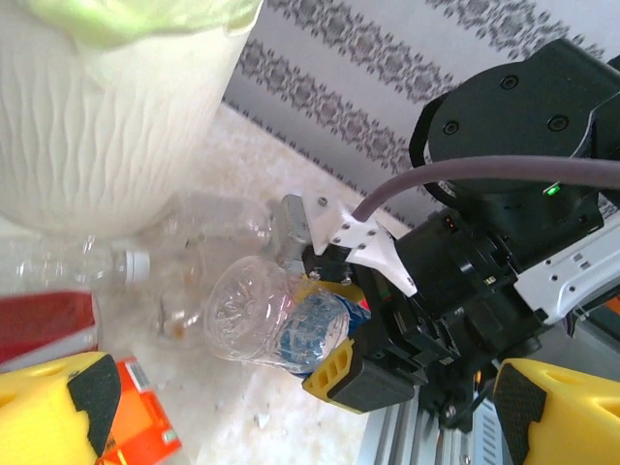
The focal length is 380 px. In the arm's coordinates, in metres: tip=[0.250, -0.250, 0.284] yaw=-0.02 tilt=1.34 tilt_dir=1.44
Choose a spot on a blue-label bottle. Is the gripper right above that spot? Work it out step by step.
Blue-label bottle: at (276, 325)
Going straight down, the gripper lands: below the image
Gap right in the image ≈ 0.031 m
Gap up in the image ≈ 0.096 m
Image right, in the arm's axes = (cos(yaw), sin(yaw)) = (cos(-0.02), sin(-0.02)) = (1.000, -0.020)
Image up, in the arm's axes = (-sin(yaw), cos(yaw)) = (0.020, 1.000)
Move = gap right × image right + gap up × image up = 0.031 × (1.000, -0.020) + 0.096 × (0.020, 1.000) = (0.033, 0.095) m
Goal = tip + move = (0.250, -0.250) + (0.033, 0.095) = (0.283, -0.155) m
Length of the move = √(0.033² + 0.095²) = 0.101 m
Lined up (within 0.02 m)? 0.101 ≥ 0.02, so no
